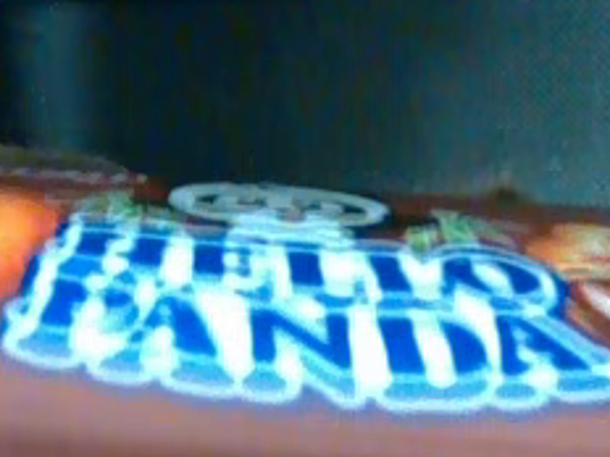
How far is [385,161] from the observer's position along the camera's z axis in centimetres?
13.2

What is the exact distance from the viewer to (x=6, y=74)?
0.126m

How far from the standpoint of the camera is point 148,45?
12.7 cm

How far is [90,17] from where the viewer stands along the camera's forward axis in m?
0.126

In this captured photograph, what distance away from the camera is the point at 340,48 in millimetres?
129

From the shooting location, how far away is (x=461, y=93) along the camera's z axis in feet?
0.430

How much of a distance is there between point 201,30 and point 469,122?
0.042m

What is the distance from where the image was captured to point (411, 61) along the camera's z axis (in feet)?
0.426

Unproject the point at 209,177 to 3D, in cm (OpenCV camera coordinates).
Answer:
(-1.5, -0.8, 13.1)

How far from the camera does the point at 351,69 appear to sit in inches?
5.10

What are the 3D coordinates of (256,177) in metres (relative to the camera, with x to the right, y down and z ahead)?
(-0.008, -0.008, 0.131)

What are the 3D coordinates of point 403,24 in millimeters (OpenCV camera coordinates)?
(14, -29, 129)

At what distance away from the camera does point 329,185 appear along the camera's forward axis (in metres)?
0.132

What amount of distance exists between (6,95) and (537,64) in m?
0.079
